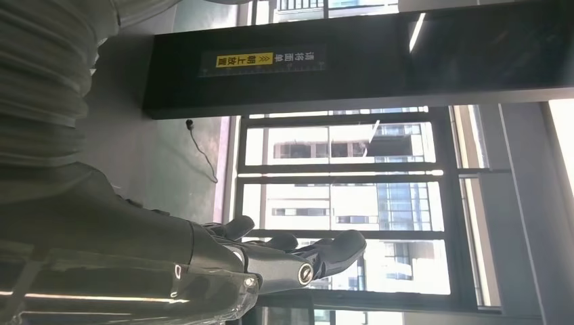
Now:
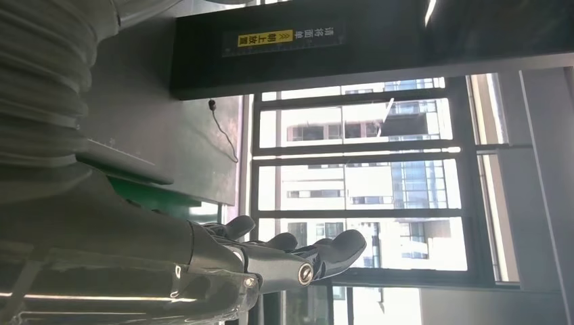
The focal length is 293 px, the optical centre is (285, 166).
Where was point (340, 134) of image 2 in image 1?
[326, 153]
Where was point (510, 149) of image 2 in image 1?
[490, 173]
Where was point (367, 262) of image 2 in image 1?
[352, 283]
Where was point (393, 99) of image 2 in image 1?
[379, 121]
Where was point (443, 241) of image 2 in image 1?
[426, 262]
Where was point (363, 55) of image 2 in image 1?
[344, 81]
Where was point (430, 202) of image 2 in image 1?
[415, 222]
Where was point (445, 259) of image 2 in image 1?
[429, 281]
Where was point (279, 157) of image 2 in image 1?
[265, 175]
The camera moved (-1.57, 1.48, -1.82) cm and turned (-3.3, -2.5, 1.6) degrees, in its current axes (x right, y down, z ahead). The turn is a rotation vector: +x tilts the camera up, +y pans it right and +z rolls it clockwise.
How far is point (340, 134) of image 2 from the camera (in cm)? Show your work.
Match in image 1: (326, 153)
Lens distortion: small
Corrected for the turn = (326, 153) rotated by (3.3, 2.5, -1.6) degrees = (339, 135)
Shift in x = 339 - 340 = -1 px, too small to triangulate
Depth ~ 299.3 cm
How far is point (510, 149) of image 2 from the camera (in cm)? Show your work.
Match in image 1: (490, 173)
Lens distortion: small
Corrected for the turn = (490, 173) rotated by (3.3, 2.5, -1.6) degrees = (510, 150)
Shift in y = 150 - 149 = 1 px, too small to triangulate
Depth ~ 248.6 cm
